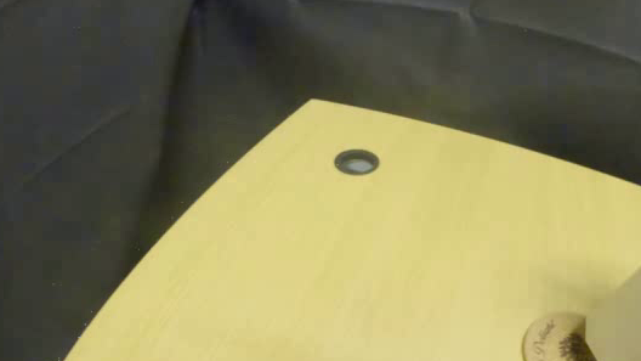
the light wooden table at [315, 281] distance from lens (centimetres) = 37.0
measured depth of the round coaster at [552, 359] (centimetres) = 27.3
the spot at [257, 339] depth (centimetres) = 31.7
